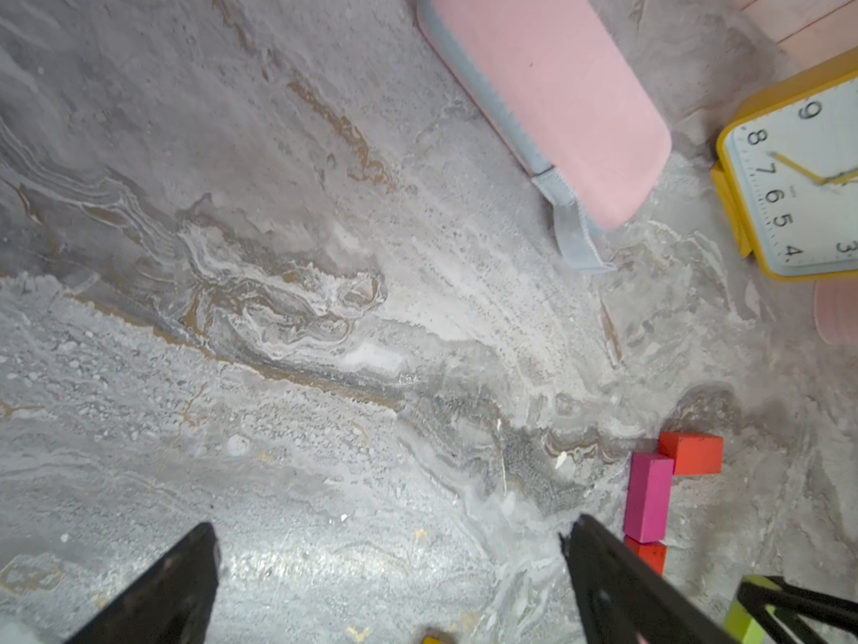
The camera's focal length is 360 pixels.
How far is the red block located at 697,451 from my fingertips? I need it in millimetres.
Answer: 315 millimetres.
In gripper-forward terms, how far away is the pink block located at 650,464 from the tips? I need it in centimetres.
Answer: 13.7 centimetres.
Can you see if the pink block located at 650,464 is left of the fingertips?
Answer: Nope.
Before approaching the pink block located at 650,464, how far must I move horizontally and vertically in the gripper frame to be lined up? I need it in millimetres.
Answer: Right by 192 millimetres and down by 121 millimetres.
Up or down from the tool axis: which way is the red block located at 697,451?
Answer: Down.
